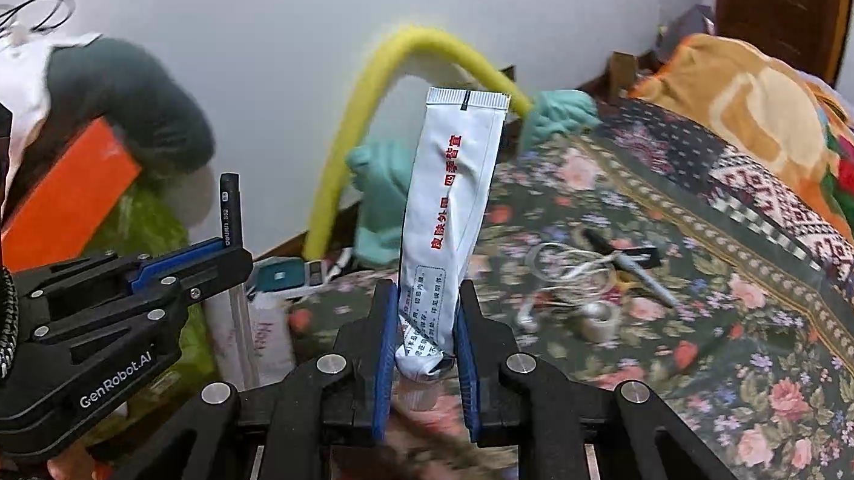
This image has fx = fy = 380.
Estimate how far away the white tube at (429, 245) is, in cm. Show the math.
Real size ≈ 2.2 cm
Edges: (402, 239), (471, 254)
Size in the image = sqrt((471 - 402)^2 + (254 - 239)^2) = 71 px
Distance from the camera = focal length * real size / size in the image = 380 * 2.2 / 71 = 11.8 cm
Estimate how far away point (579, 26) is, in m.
1.238
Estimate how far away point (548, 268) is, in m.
0.356
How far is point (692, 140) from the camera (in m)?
0.418
